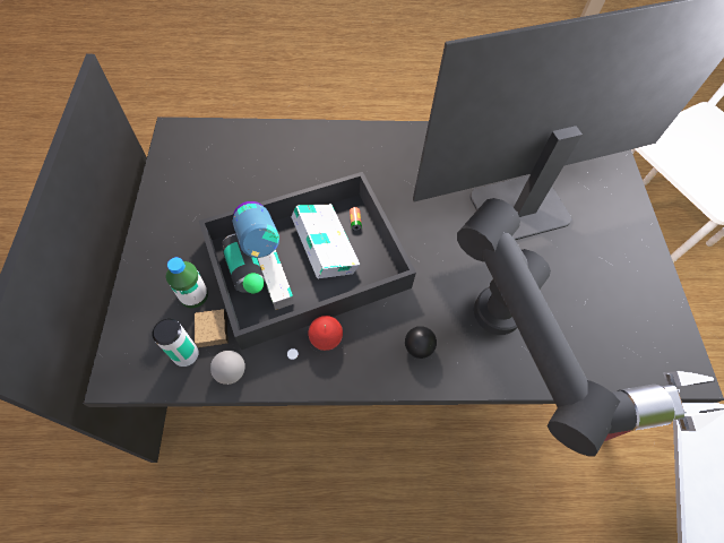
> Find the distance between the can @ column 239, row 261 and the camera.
1060 mm
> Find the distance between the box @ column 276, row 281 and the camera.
1069 mm
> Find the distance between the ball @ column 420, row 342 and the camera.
990 mm
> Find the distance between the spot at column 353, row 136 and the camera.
1342 mm
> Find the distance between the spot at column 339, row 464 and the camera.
1625 mm
